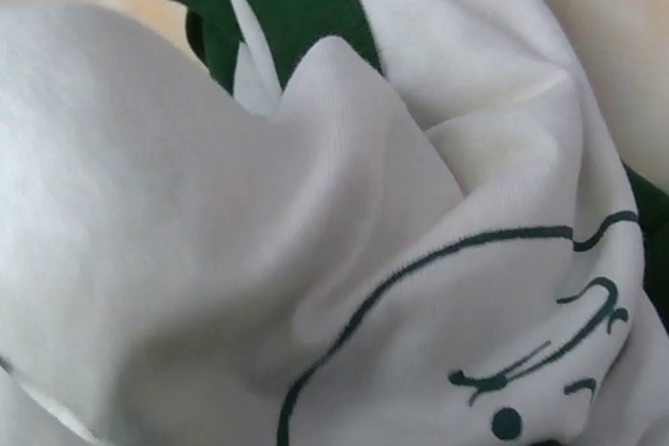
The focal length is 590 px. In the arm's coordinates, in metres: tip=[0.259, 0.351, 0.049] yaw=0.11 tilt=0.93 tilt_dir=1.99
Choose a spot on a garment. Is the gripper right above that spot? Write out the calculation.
Garment: pixel (199, 250)
Going straight down, the gripper lands at: (391, 375)
Gap right in the picture ≈ 0.006 m, ignoring height (the point only appears left of the landing spot because of the viewpoint)
Gap up in the picture ≈ 0.028 m
Picture right, in the arm's axes = (cos(yaw), sin(yaw)) = (cos(0.11), sin(0.11)) = (0.994, 0.110)
Picture up, in the arm's axes = (-sin(yaw), cos(yaw)) = (-0.110, 0.994)
Move = gap right × picture right + gap up × picture up = 0.006 × (0.994, 0.110) + 0.028 × (-0.110, 0.994) = (0.003, 0.028) m
Goal = tip + move = (0.259, 0.351) + (0.003, 0.028) = (0.262, 0.379) m
Distance to move = √(0.003² + 0.028²) = 0.028 m
Lined up (within 0.02 m)? 0.028 ≥ 0.02, so no
